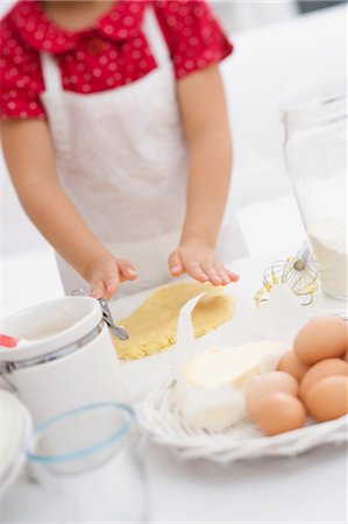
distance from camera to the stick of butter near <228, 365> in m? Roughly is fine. ~1.2m
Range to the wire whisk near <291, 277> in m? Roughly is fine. ~1.5m
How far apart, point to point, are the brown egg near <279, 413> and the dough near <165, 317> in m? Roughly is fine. ~0.4m
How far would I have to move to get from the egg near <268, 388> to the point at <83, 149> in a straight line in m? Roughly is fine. ~1.0m
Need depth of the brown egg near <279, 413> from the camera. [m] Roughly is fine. ~1.1m
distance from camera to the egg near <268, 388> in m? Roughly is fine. ~1.1m
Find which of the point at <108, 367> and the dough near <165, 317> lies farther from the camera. the dough near <165, 317>
